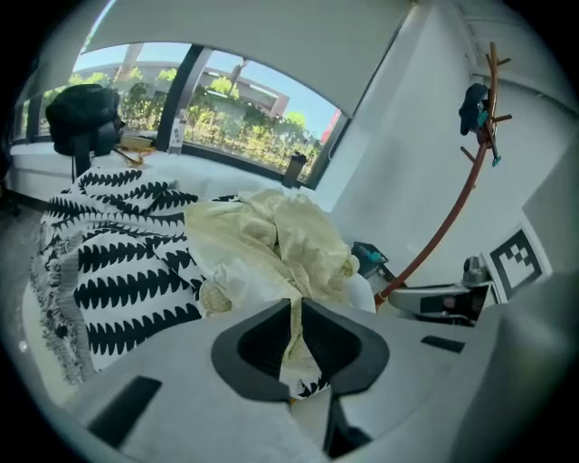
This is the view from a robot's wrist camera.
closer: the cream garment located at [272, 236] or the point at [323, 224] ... The cream garment located at [272, 236].
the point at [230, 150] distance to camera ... 65.3 centimeters.
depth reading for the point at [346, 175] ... 64.8 centimeters.
